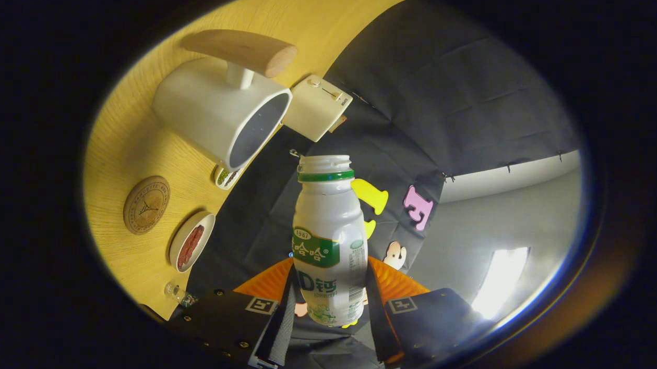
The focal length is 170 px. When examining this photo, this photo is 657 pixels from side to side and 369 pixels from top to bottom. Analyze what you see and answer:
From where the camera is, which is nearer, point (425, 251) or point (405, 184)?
point (405, 184)

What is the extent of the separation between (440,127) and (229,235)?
5.415 feet

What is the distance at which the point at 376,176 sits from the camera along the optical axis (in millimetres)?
1087

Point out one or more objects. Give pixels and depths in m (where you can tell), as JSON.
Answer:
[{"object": "white cup", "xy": [226, 113], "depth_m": 0.079}, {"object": "white plastic bottle", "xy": [328, 241], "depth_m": 0.092}, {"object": "wooden handle", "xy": [242, 50]}, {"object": "round cork coaster", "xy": [146, 205]}, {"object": "cream box", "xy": [317, 107], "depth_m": 0.520}, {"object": "small white dish", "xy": [191, 241]}]

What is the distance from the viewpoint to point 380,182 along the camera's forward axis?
1.093 m

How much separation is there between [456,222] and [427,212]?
1623 mm

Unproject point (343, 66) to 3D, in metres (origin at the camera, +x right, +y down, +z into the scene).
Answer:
(0.088, -0.886, 0.861)

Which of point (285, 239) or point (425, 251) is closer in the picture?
point (285, 239)

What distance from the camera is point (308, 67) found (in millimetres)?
421

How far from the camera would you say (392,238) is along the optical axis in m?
1.060

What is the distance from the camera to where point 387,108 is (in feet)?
3.692

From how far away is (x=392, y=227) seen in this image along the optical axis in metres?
1.078

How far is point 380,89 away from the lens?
989 millimetres

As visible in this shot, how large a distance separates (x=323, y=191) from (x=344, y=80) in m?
1.230

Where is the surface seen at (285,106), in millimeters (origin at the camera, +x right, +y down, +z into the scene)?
(-44, -92, 153)

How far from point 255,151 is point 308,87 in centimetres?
48.0

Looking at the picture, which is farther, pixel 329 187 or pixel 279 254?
pixel 279 254

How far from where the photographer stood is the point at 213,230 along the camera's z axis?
626mm
